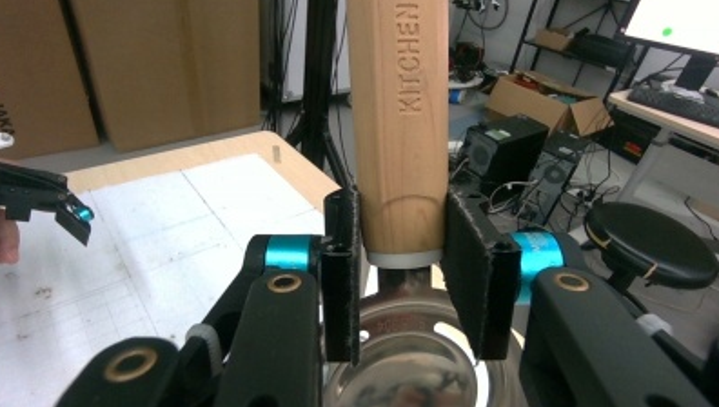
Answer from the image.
### Guess how far the handle at (403,106) is from the lens.
1. 0.08 m
2. 0.05 m
3. 0.02 m
4. 0.03 m
1. 0.08 m

### Are the camera and pixel (413,73) separated by more than 0.04 m?
1. No
2. Yes
2. Yes

### Depth comparison between pixel (487,66) and pixel (665,126): which is farther?
1. pixel (665,126)
2. pixel (487,66)
2. pixel (487,66)

### Order pixel (253,22) and pixel (692,109) by distance to the camera: which is closest?
1. pixel (253,22)
2. pixel (692,109)
2. pixel (692,109)

### If you stretched a string from pixel (665,126) straight to the handle at (403,106), how long would it be?
1. 1.51 m
2. 2.28 m
1. 1.51 m

